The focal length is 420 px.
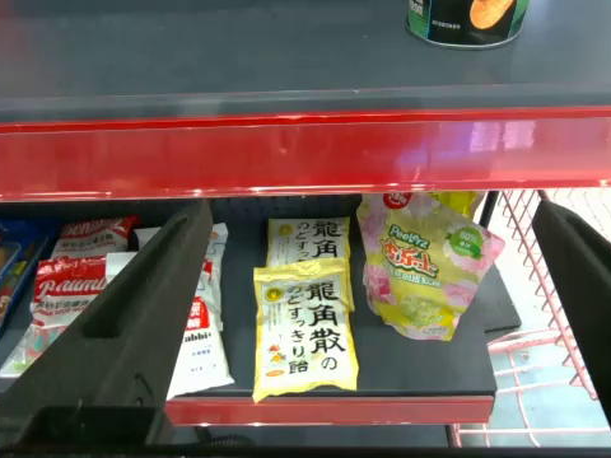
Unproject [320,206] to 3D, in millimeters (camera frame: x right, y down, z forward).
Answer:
(23, -35, 640)

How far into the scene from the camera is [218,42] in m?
0.250

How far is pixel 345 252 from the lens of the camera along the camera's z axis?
0.596 meters

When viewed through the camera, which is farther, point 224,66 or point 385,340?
point 385,340

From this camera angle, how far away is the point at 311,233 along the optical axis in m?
0.623

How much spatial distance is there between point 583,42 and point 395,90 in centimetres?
12.4

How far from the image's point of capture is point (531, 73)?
20.1 cm

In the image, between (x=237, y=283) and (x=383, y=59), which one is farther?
(x=237, y=283)

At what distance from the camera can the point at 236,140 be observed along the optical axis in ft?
0.675

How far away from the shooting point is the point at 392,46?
0.763 ft

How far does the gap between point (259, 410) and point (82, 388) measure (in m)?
0.461

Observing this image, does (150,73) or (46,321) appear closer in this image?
(150,73)

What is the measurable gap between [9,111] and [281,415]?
1.354ft

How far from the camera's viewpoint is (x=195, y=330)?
20.08 inches

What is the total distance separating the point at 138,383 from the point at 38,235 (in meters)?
0.692

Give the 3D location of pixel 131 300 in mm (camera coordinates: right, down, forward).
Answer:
(-35, 15, 87)

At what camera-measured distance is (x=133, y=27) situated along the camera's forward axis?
27.5 centimetres

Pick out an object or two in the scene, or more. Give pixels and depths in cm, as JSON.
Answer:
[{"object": "green pouch", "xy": [423, 274], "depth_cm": 45.2}, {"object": "green can", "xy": [467, 19], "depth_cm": 21.4}]
